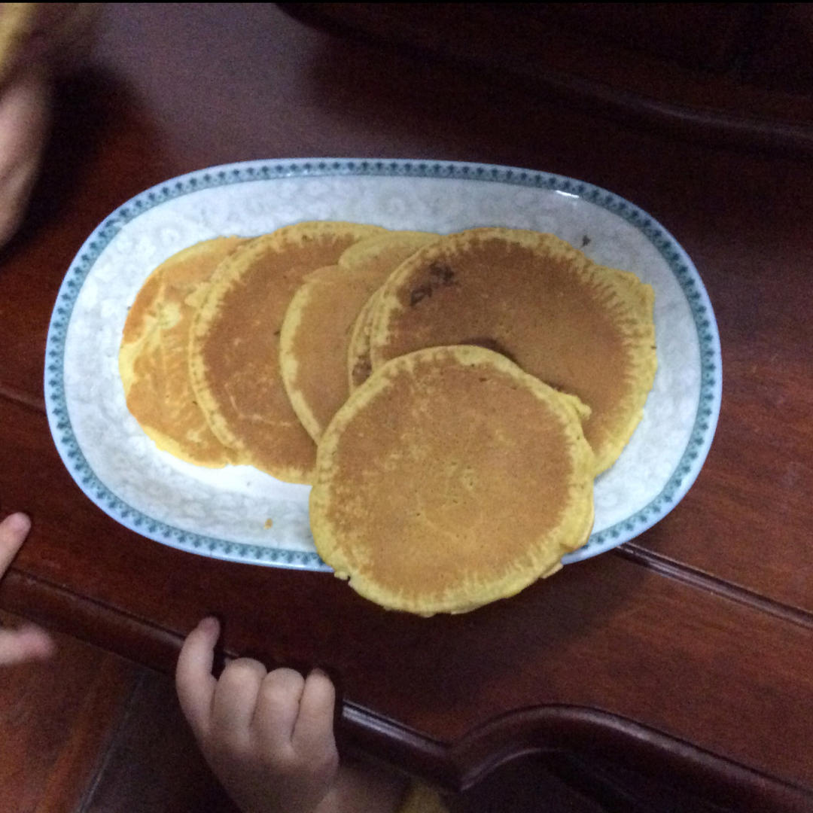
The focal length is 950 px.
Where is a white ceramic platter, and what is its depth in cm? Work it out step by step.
Location: (382, 202)
Opposite edges: (50, 363), (713, 315)
Span in pixels = sqrt((713 - 50)**2 + (363 - 315)**2) = 665 px
Real span ~ 27.7 cm
Depth = focal length * real span / span in pixels = 950 * 27.7 / 665 = 39.6 cm
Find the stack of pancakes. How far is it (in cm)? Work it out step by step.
Location: (404, 393)
Opposite edges: (123, 336), (628, 437)
Span in pixels = sqrt((628 - 123)**2 + (437 - 336)**2) = 515 px
Real span ~ 20.2 cm
Depth = focal length * real span / span in pixels = 950 * 20.2 / 515 = 37.3 cm
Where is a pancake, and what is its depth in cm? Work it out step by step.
Location: (452, 482)
Opposite edges: (315, 536), (581, 430)
Span in pixels = sqrt((581 - 315)**2 + (536 - 430)**2) = 286 px
Real span ~ 10.9 cm
Depth = focal length * real span / span in pixels = 950 * 10.9 / 286 = 36.2 cm
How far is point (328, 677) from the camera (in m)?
0.371
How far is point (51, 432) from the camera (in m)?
0.393
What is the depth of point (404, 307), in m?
0.374
